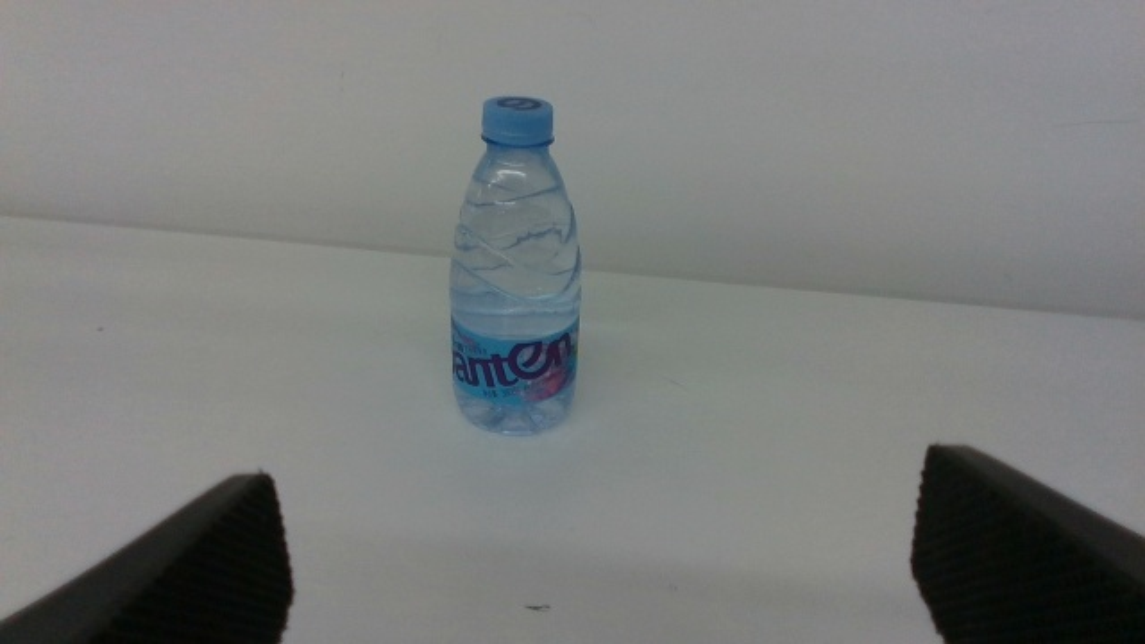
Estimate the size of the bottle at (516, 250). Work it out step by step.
Real span ≈ 16.2 cm
Endpoints: (516, 97), (516, 433)
Span in the image = 433 - 97 = 336 px
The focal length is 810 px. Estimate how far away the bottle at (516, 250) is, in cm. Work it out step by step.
Depth = focal length × real span / span in the image = 810 × 16.2 / 336 = 39.1 cm
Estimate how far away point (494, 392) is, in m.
0.391
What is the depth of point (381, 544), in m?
0.341
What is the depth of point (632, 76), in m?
0.566
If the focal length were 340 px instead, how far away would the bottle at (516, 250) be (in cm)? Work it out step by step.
Depth = focal length × real span / span in the image = 340 × 16.2 / 336 = 16.4 cm
